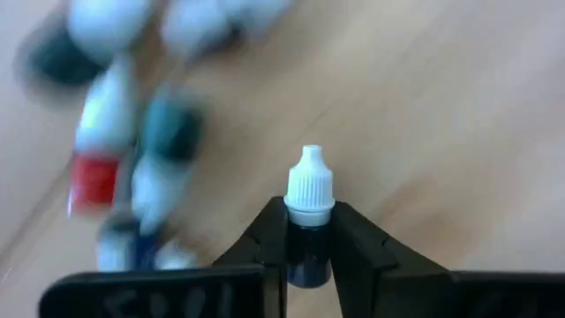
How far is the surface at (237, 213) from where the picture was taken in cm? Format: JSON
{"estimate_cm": 12.2}
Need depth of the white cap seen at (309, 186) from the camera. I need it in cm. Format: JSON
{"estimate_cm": 9.1}
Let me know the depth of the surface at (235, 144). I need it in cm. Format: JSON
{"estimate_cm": 11.6}
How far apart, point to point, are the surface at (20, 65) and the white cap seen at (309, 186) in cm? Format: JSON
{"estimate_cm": 11.8}
